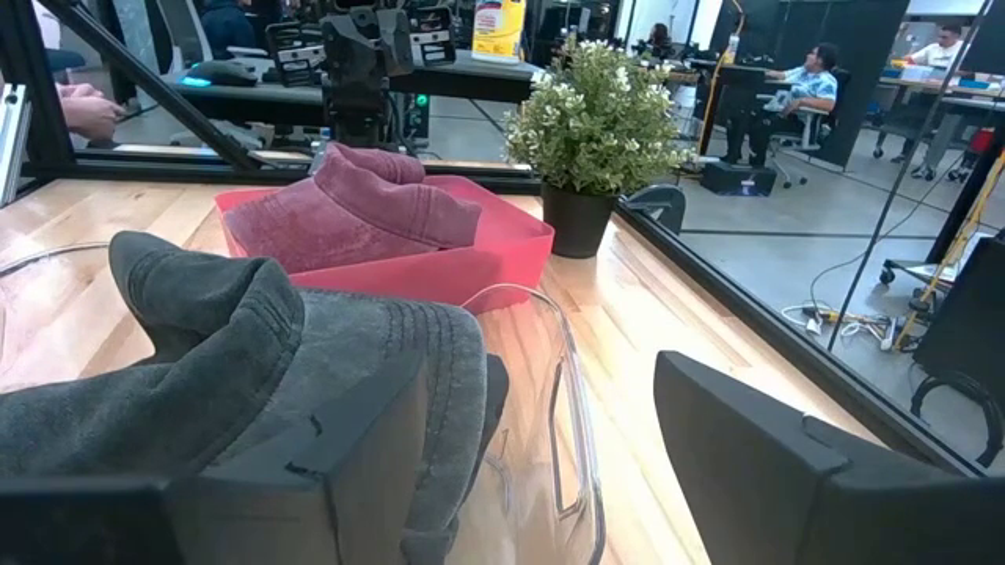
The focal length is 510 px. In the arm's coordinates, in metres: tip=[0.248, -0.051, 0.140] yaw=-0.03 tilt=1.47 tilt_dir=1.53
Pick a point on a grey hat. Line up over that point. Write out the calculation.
Grey hat: pixel (267, 346)
Spot straight below the gripper: below the image
Gap right in the image: about -0.089 m
Gap up in the image: about 0.065 m
Image right, in the arm's axes = (cos(yaw), sin(yaw)) = (cos(-0.03), sin(-0.03)) = (1.000, -0.030)
Image up, in the arm's axes = (-sin(yaw), cos(yaw)) = (0.030, 1.000)
Move = gap right * image right + gap up * image up = -0.089 * (1.000, -0.030) + 0.065 * (0.030, 1.000) = (-0.087, 0.068) m
Target = tip + move = (0.248, -0.051) + (-0.087, 0.068) = (0.161, 0.017) m
Length of the move = sqrt((-0.087)^2 + 0.068^2) = 0.110 m
Already lined up (within 0.02 m)? 0.110 >= 0.02, so no
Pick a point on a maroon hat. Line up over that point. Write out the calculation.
Maroon hat: pixel (343, 218)
Spot straight below the gripper: below the image
Gap right in the image: about -0.123 m
Gap up in the image: about 0.283 m
Image right, in the arm's axes = (cos(yaw), sin(yaw)) = (cos(-0.03), sin(-0.03)) = (1.000, -0.030)
Image up, in the arm's axes = (-sin(yaw), cos(yaw)) = (0.030, 1.000)
Move = gap right * image right + gap up * image up = -0.123 * (1.000, -0.030) + 0.283 * (0.030, 1.000) = (-0.115, 0.287) m
Target = tip + move = (0.248, -0.051) + (-0.115, 0.287) = (0.133, 0.236) m
Length of the move = sqrt((-0.115)^2 + 0.287^2) = 0.309 m
Already lined up (within 0.02 m)? 0.309 >= 0.02, so no
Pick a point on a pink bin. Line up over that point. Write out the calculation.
Pink bin: pixel (445, 275)
Spot straight below the gripper: below the image
Gap right in the image: about -0.040 m
Gap up in the image: about 0.274 m
Image right, in the arm's axes = (cos(yaw), sin(yaw)) = (cos(-0.03), sin(-0.03)) = (1.000, -0.030)
Image up, in the arm's axes = (-sin(yaw), cos(yaw)) = (0.030, 1.000)
Move = gap right * image right + gap up * image up = -0.040 * (1.000, -0.030) + 0.274 * (0.030, 1.000) = (-0.032, 0.275) m
Target = tip + move = (0.248, -0.051) + (-0.032, 0.275) = (0.216, 0.224) m
Length of the move = sqrt((-0.032)^2 + 0.275^2) = 0.277 m
Already lined up (within 0.02 m)? 0.277 >= 0.02, so no
